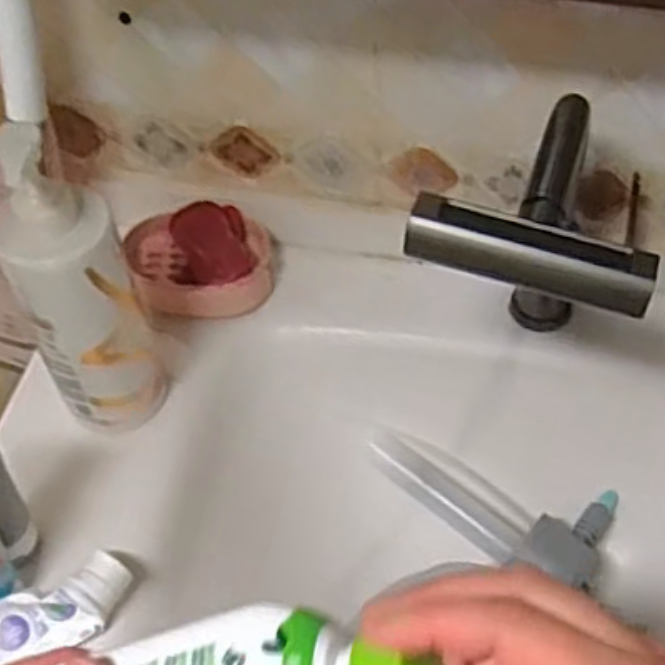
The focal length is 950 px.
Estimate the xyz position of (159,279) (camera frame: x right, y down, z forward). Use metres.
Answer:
(-0.143, -0.044, 0.836)

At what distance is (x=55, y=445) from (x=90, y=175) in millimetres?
256

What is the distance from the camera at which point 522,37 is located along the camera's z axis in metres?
0.679

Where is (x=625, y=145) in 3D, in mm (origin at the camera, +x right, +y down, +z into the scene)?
(231, -147, 729)

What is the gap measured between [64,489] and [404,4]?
43.3 centimetres

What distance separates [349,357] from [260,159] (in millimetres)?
184

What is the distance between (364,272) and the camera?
860 millimetres

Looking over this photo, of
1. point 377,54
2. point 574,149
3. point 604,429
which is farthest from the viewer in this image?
point 604,429

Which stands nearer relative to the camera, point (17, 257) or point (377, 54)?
point (17, 257)

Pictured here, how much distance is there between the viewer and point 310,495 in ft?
2.625

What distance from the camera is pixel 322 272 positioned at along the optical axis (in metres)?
0.867

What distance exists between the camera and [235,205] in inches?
33.81

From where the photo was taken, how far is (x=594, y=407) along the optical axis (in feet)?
2.647

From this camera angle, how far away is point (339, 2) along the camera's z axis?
70.2cm

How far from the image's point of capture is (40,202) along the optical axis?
0.611m

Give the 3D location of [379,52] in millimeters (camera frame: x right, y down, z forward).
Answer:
(37, -210, 728)

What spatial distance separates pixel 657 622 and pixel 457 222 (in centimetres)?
44.0

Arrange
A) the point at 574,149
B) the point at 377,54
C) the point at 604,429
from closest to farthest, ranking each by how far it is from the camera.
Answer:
the point at 574,149 < the point at 377,54 < the point at 604,429

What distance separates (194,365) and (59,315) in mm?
151

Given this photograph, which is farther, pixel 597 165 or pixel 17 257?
pixel 597 165

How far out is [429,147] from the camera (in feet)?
2.574
